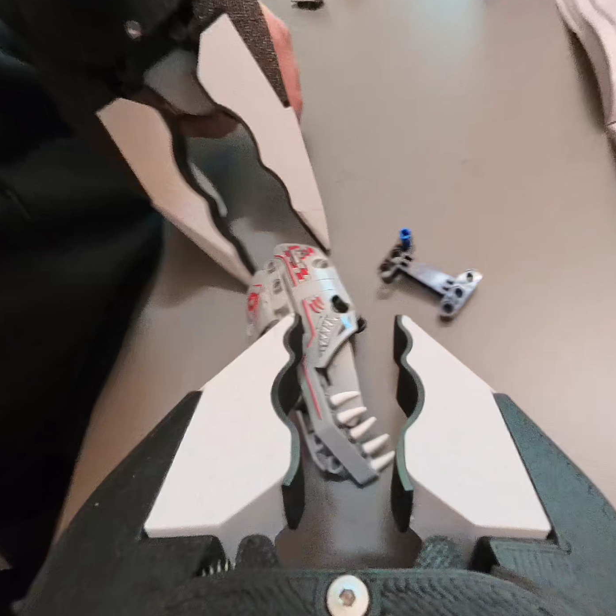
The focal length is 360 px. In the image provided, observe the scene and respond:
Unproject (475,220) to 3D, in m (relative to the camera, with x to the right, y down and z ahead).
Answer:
(0.081, -0.040, 0.168)

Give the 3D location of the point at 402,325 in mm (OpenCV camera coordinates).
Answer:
(33, 7, 120)

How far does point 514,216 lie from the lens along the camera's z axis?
6.28 inches

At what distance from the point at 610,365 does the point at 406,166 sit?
14.1 cm

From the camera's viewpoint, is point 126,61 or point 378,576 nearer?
point 378,576

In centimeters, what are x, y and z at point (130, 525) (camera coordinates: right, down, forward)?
(-3.1, 3.8, 6.2)

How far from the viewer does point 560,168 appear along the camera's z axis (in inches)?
6.29

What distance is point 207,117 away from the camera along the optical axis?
0.695ft

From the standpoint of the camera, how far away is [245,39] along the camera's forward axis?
0.170m

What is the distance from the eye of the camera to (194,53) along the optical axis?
18.5 centimetres

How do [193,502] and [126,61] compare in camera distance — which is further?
[126,61]

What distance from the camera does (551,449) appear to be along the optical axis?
68 mm

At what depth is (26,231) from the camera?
21.3cm

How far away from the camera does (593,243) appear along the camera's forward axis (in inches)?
5.42

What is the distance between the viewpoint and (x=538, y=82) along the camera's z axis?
0.188 m

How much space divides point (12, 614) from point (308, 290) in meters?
0.225

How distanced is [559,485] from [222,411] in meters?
0.074

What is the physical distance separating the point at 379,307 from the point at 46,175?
20.2 cm

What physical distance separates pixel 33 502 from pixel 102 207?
18.3 centimetres

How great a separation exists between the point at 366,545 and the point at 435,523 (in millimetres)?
81
